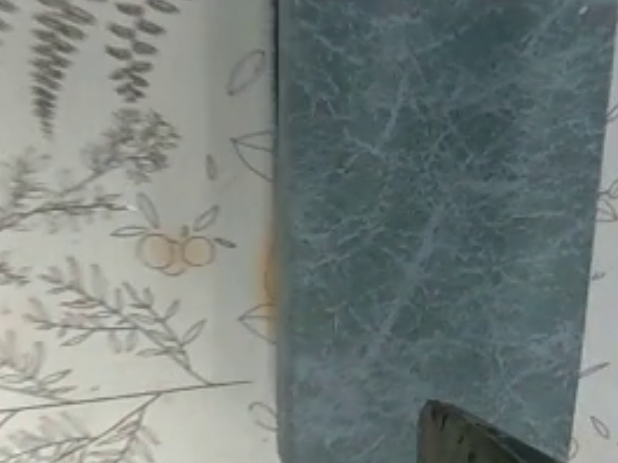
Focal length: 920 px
Q1. What's the depth of point 520,377 in this frame?
A1. 21.2 centimeters.

Q2. If you stretched a string from point 174,342 straight to point 258,396, how long would it be?
A2. 2.7 centimeters.

Q3. Would you say point 258,396 lies more than 60 centimeters from where the camera is?
A3. No.

Q4. Estimate the distance between the camera and point 169,97.
A4. 22.5 centimeters.

Q5. Point 256,291 is how far from the camera?
A5. 23.8 centimeters.

Q6. Taking point 534,274 as the closer one, how much farther is point 174,342?
A6. 3.3 centimeters.

